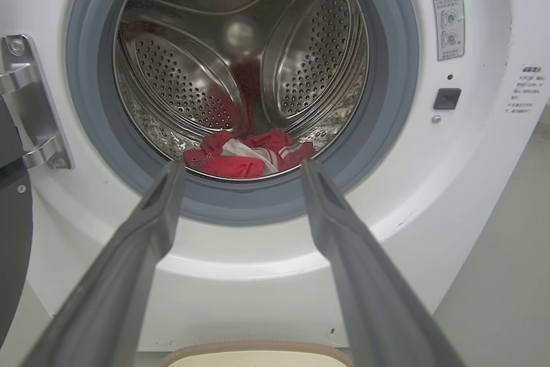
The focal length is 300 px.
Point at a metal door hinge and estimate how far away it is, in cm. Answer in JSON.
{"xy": [18, 85], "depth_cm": 25.9}
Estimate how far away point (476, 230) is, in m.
0.366
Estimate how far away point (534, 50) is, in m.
0.252
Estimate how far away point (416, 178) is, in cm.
34.3
